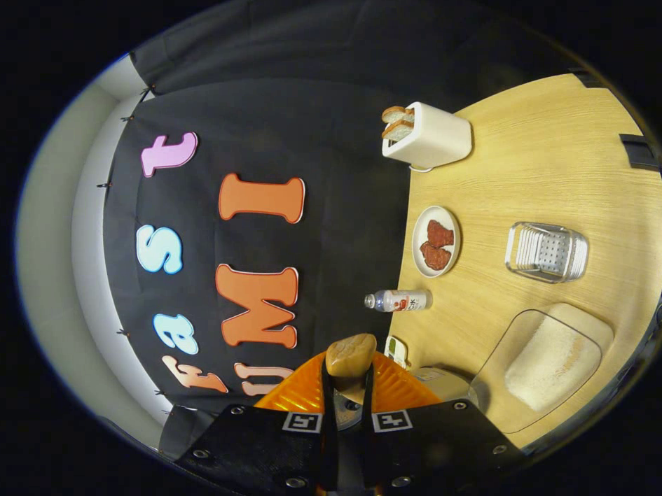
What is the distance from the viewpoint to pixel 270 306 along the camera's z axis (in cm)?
75.8

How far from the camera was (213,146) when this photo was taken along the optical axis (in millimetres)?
647

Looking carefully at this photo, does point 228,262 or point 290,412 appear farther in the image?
point 228,262

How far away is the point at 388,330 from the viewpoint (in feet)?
2.79

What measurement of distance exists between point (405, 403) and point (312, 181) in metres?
0.73

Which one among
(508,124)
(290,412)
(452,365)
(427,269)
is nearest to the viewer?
(290,412)

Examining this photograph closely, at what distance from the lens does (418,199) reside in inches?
27.25

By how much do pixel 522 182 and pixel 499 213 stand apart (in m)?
0.09

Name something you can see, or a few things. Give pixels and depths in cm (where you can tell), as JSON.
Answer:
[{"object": "chopstick holder", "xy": [548, 252]}, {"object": "wooden spoon", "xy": [349, 355], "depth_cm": 10.7}]

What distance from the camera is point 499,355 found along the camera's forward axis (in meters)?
0.30

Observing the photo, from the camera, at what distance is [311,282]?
0.78 meters

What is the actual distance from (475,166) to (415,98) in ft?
1.67

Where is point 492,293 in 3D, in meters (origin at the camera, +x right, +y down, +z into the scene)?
(0.326, 0.104, 0.361)

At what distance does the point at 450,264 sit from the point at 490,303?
0.507 feet

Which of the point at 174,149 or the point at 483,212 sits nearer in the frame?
the point at 483,212

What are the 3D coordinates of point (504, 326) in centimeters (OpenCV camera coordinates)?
(33.2, 17.1, 30.9)

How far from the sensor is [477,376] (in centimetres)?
33.8

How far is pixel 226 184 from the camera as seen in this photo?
68.2 centimetres
